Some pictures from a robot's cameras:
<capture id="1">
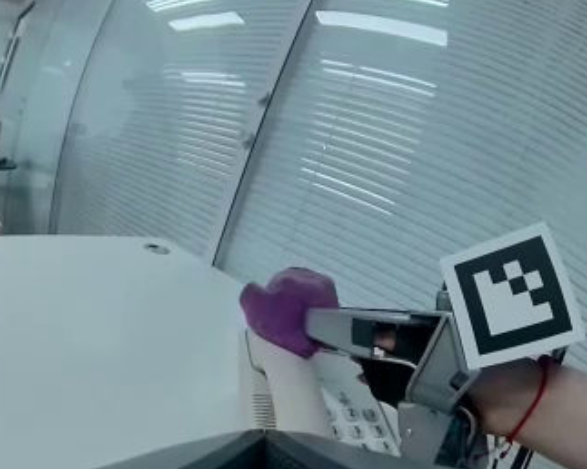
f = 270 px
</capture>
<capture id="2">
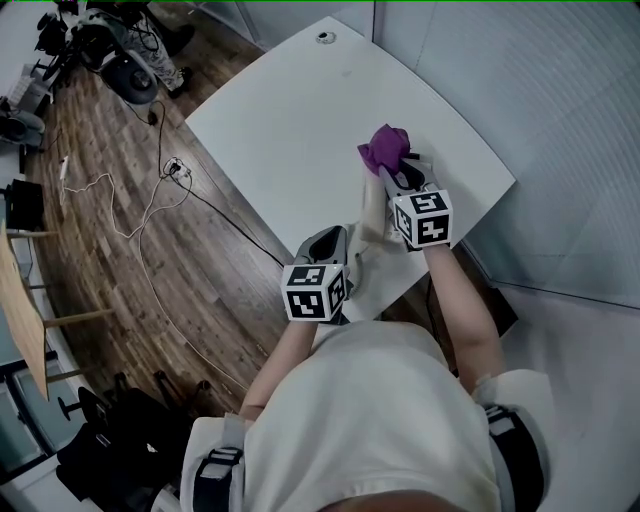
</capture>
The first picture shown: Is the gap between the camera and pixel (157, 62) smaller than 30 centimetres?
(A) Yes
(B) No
(B) No
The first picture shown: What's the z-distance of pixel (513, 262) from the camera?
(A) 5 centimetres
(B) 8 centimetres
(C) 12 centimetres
(C) 12 centimetres
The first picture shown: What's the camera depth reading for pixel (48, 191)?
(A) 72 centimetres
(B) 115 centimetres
(B) 115 centimetres
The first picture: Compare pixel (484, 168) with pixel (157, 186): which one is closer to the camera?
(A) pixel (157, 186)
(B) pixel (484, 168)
(B) pixel (484, 168)
